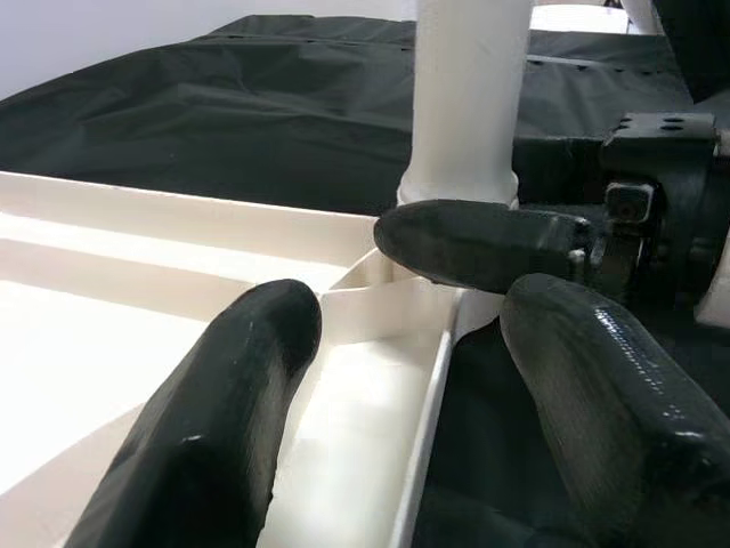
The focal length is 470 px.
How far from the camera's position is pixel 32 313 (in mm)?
220

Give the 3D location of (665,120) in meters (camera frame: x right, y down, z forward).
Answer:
(0.091, -0.047, 0.137)

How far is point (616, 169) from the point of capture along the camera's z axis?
5.09 inches

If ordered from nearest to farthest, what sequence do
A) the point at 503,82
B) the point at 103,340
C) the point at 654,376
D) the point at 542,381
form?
the point at 654,376 → the point at 542,381 → the point at 503,82 → the point at 103,340

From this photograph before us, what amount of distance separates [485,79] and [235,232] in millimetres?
149

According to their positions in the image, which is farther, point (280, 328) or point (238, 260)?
point (238, 260)

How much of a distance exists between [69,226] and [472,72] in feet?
0.782

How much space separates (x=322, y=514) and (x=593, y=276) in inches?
4.08

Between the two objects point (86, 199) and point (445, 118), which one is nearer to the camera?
point (445, 118)

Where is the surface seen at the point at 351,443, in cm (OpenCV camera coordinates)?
(-0.5, 5.6, 15.1)

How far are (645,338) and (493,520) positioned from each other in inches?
3.72

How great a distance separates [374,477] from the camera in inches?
5.55

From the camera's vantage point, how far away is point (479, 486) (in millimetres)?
146

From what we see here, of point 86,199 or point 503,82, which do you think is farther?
point 86,199

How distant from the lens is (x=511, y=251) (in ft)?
0.403

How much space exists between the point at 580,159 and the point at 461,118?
0.052 m

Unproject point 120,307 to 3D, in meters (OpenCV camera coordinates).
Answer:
(-0.124, 0.017, 0.228)

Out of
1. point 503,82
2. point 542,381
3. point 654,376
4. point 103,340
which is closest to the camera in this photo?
point 654,376

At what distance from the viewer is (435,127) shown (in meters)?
0.156

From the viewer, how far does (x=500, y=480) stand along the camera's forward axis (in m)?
0.147

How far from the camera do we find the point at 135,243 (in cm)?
25.2

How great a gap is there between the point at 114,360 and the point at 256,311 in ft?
0.517

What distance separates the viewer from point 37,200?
0.259 meters
